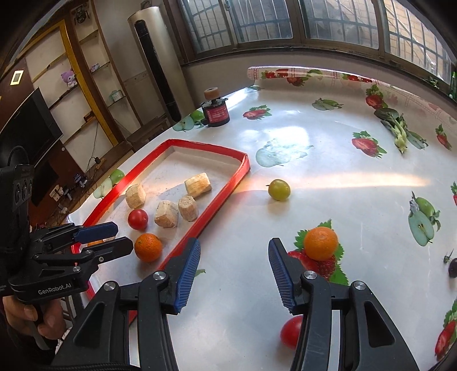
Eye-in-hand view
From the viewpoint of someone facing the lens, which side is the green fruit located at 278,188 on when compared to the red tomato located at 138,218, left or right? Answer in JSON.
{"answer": "left"}
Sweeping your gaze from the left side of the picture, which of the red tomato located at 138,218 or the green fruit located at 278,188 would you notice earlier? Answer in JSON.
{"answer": "the red tomato"}
